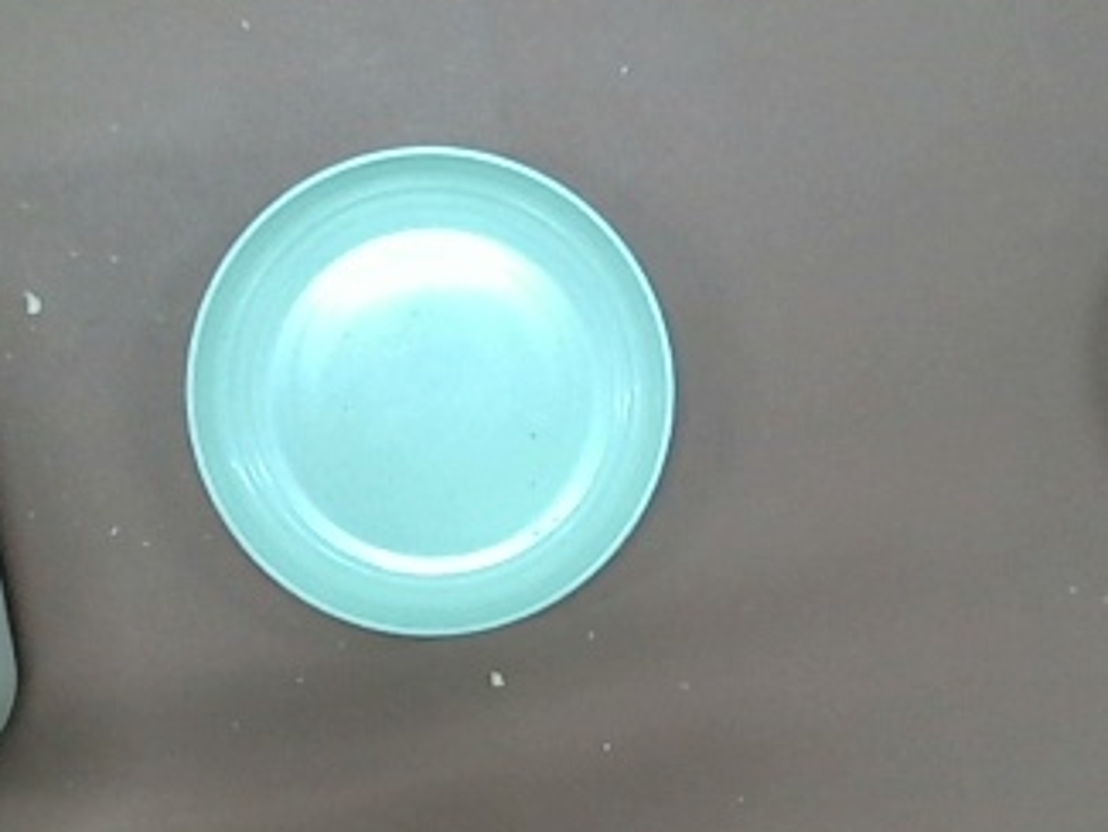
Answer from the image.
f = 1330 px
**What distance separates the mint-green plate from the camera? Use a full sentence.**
The mint-green plate is at a depth of 55.4 cm.

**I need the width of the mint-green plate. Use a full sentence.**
The real-world width of the mint-green plate is close to 19.8 cm.

